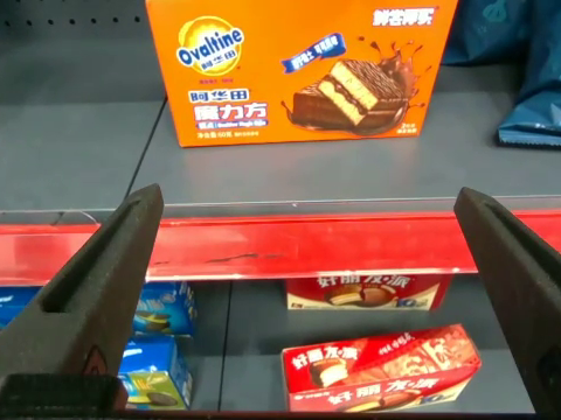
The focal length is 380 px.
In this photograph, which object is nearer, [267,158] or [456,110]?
[267,158]

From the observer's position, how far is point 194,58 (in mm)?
234

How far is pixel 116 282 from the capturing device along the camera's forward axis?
88mm

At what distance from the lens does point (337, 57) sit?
0.238 meters

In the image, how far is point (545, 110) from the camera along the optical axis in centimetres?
25.7

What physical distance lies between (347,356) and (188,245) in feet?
1.057

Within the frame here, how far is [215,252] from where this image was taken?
246 mm

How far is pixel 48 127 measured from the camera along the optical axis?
0.311m

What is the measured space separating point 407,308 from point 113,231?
62.3cm

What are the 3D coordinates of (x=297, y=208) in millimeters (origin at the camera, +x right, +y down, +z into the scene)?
(11, -1, 237)

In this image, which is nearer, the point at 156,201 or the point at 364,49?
the point at 156,201

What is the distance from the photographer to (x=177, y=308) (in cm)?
56.9

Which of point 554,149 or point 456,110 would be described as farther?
point 456,110

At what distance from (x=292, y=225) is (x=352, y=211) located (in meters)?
0.038

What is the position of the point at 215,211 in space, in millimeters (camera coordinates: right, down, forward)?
(-41, 1, 240)

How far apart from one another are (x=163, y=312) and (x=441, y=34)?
512mm

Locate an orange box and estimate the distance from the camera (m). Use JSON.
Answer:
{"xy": [298, 70], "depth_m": 0.242}

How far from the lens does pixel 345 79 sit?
9.77 inches
